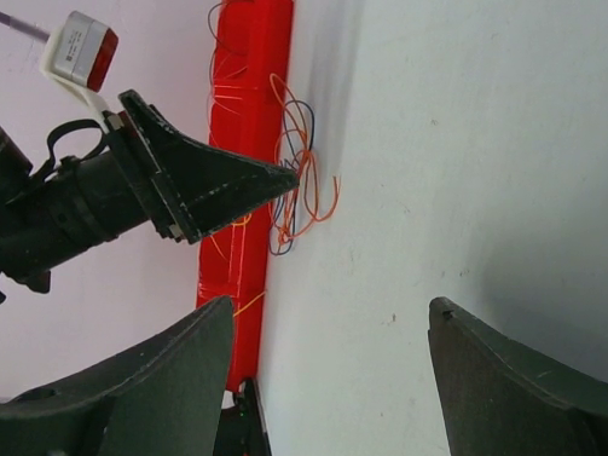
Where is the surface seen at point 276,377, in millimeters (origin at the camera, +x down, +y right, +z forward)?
(154, -28, 481)

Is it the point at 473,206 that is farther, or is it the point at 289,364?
the point at 289,364

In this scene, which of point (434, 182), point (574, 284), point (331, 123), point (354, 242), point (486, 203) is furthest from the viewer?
point (331, 123)

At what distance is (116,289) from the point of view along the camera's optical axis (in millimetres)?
815

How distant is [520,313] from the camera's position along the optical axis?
0.128 m

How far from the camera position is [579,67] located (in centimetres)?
11.5

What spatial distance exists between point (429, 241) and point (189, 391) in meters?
0.114

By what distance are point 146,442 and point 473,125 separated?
0.137 meters

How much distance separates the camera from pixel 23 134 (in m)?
0.732

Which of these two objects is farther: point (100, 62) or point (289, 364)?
point (289, 364)

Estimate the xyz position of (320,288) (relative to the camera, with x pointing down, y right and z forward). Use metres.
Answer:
(0.043, 0.012, 0.335)

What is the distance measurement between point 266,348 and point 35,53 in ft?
1.785

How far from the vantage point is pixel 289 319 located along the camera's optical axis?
1.417 feet

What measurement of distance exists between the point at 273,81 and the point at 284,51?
0.129 feet

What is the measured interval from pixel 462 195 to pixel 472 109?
0.030m

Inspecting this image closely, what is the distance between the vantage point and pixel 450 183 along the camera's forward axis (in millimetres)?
173

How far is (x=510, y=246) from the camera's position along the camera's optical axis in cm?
13.5

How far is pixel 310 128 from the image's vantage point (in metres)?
0.410

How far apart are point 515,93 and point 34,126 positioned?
2.494ft

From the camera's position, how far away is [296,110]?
1.549 ft

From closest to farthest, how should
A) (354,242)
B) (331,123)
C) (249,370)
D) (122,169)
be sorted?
(354,242), (122,169), (331,123), (249,370)

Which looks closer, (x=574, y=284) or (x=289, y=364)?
(x=574, y=284)

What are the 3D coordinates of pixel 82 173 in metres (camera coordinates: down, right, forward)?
(-0.036, -0.146, 0.323)
